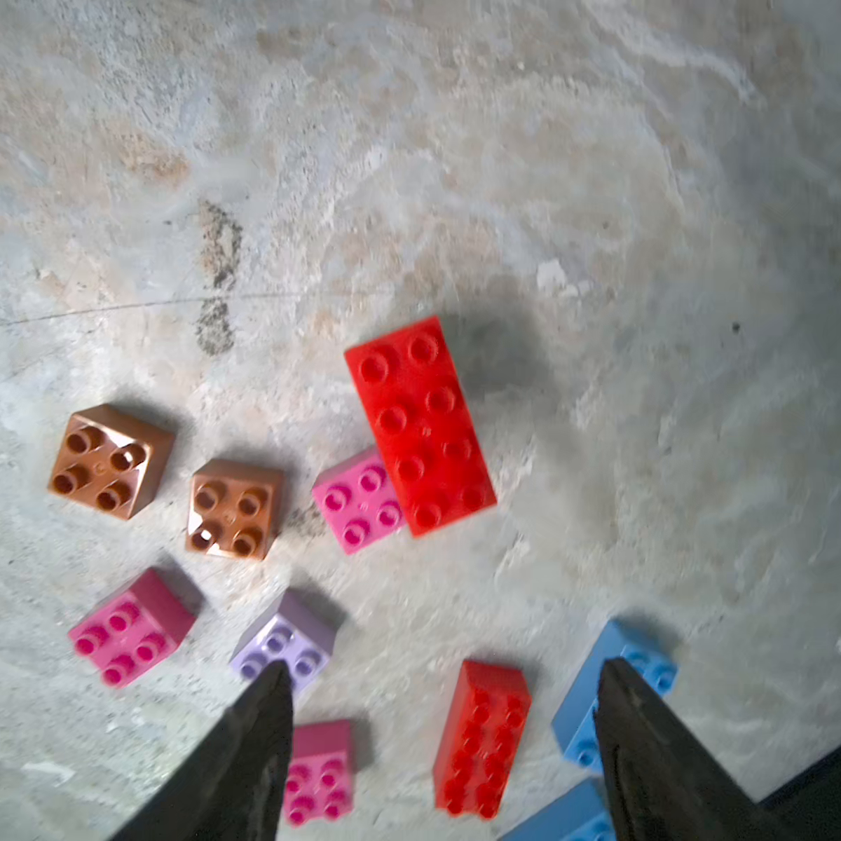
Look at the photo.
**Which one is the hand closer to, the lilac square lego brick at (291, 638) or the pink brick at (132, 632)?
A: the lilac square lego brick
B: the pink brick**
A: the lilac square lego brick

**Would you say the blue brick at (622, 640) is less than 30 cm from the gripper's fingertips?
A: No
B: Yes**
B: Yes

